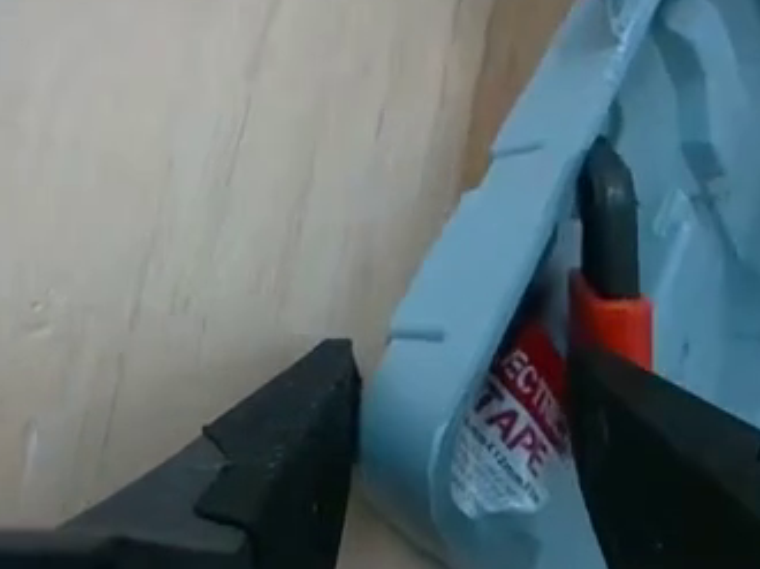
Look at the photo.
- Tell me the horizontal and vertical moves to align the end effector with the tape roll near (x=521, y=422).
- Right 0.9 cm / down 0.9 cm.
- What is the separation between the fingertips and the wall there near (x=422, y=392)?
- 1.8 cm.
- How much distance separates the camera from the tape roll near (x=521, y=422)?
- 11.3 cm.
